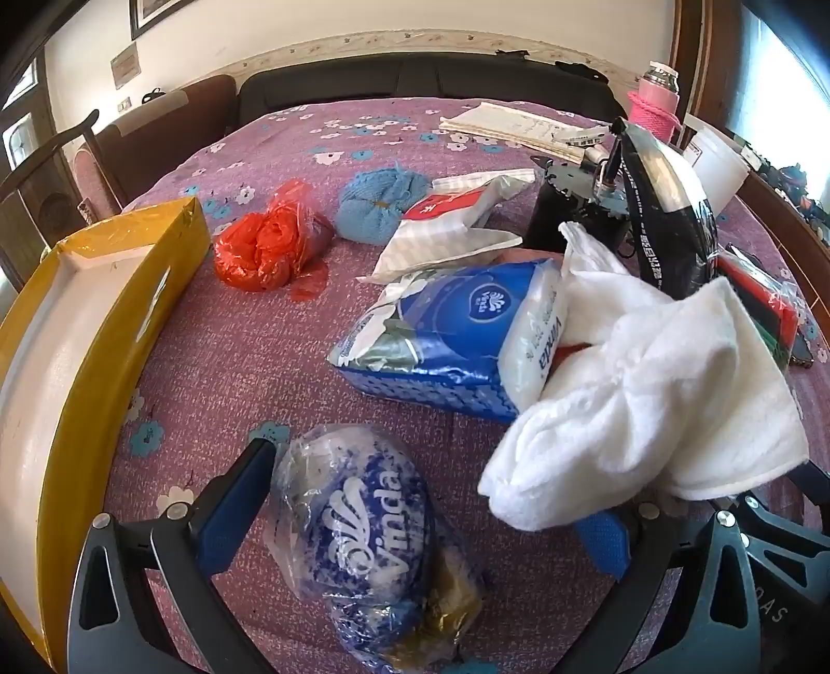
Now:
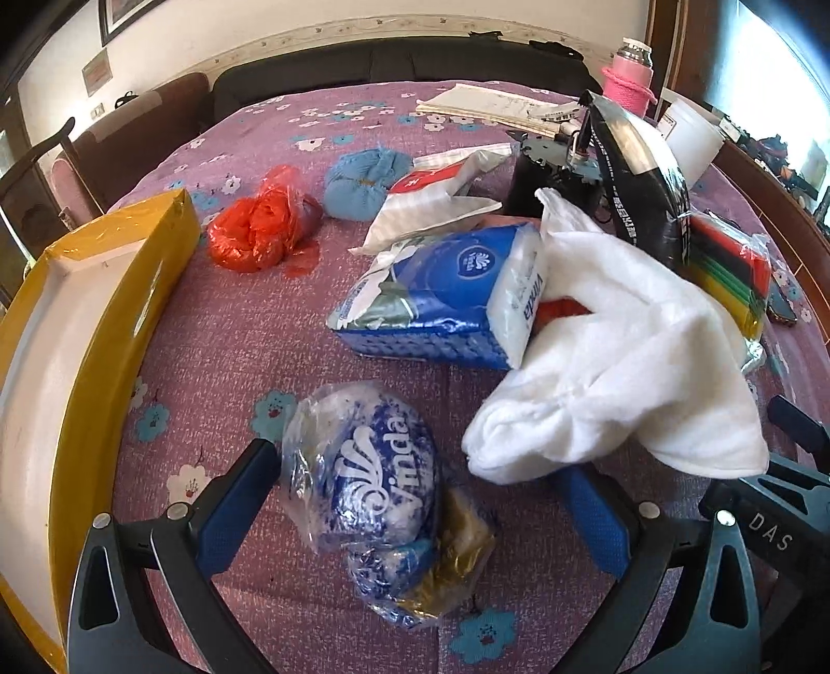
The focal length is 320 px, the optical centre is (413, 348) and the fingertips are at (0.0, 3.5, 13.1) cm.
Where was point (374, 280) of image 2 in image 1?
[379, 316]
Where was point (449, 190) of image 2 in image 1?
[466, 220]
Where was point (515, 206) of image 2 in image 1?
[536, 237]
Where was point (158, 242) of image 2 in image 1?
[165, 251]
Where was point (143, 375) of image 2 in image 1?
[141, 387]
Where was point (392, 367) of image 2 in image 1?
[393, 409]
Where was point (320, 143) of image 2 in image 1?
[339, 158]
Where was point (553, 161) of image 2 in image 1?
[579, 192]
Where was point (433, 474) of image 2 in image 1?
[424, 535]
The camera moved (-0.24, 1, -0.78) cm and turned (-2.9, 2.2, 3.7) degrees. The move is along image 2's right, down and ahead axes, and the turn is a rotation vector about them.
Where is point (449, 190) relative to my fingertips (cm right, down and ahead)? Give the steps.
Same point in image 1: (466, 220)
Lens distortion: small
Without the rotation = (466, 220) rotated by (2.9, -2.2, -3.7) degrees = (445, 199)
Parallax in y = 199 − 190 = 9 px, too small to triangulate
Depth by eye ≈ 12.8 cm
Right of the camera ≈ 1.6 cm
Down from the camera ≈ -7.0 cm
Offset = (right, down, depth) − fingertips = (1.6, -7.0, 12.8) − (0.0, 3.5, 13.1) = (1.6, -10.5, -0.3) cm
Would closing now pinch that exact spot? no
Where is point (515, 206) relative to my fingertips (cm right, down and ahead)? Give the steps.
Same point in image 1: (536, 237)
Lens distortion: too large to triangulate
Depth by eye ≈ 17.1 cm
Right of the camera ≈ 6.1 cm
Down from the camera ≈ -8.6 cm
Offset = (right, down, depth) − fingertips = (6.1, -8.6, 17.1) − (0.0, 3.5, 13.1) = (6.1, -12.1, 4.0) cm
Would closing now pinch that exact spot? no
